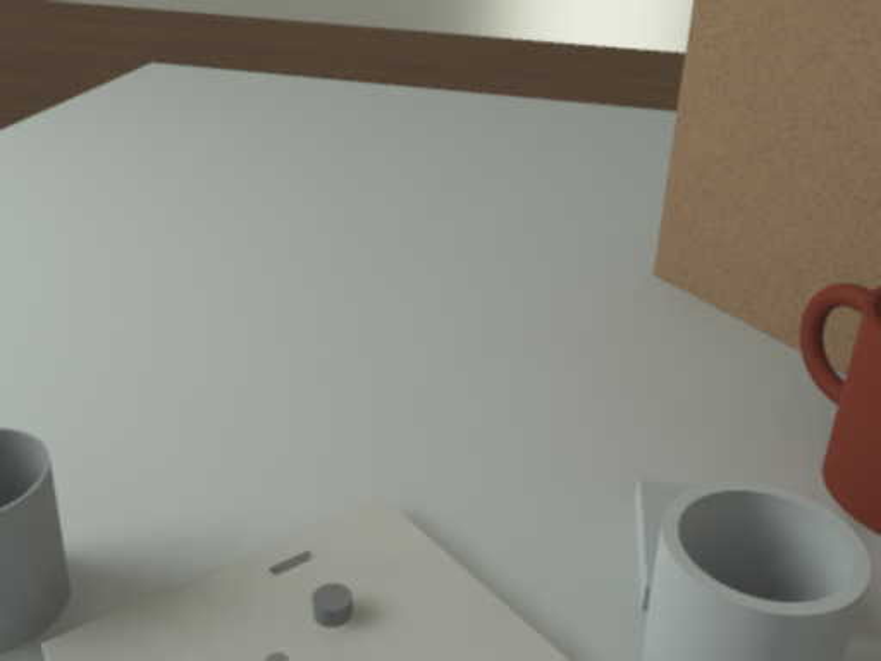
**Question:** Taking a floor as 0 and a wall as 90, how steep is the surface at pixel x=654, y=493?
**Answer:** 0 degrees

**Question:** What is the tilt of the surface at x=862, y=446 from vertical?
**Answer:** 0 degrees

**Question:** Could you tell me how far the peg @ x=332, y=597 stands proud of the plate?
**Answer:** 0.3 inches

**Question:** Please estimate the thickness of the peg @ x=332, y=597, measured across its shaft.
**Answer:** 0.5 inches

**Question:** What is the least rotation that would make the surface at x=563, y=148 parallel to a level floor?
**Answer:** 0 degrees

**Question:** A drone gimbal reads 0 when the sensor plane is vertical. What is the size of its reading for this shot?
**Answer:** 28 degrees

